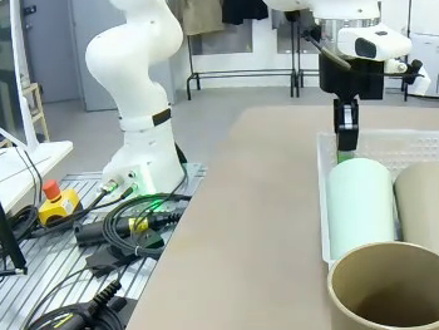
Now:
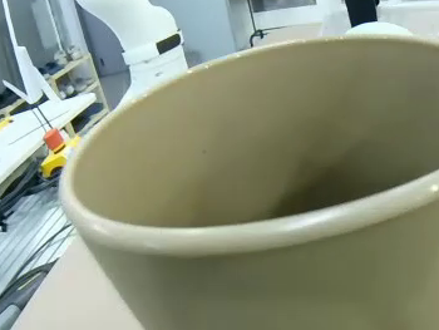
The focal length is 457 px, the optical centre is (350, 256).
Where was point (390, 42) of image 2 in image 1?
[418, 252]
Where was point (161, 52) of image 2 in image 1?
[155, 124]
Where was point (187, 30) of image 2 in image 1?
hidden
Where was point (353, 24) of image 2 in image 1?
[340, 148]
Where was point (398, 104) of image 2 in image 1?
[417, 273]
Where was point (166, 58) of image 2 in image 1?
[158, 129]
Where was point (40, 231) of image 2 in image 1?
[46, 274]
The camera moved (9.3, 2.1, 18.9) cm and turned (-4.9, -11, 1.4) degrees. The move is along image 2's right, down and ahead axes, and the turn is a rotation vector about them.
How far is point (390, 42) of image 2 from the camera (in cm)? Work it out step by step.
In image 1: (418, 252)
Lens distortion: too large to triangulate
Estimated depth ≈ 10.1 cm
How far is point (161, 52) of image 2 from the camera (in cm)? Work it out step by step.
In image 1: (155, 124)
Lens distortion: too large to triangulate
Estimated depth ≈ 70.5 cm
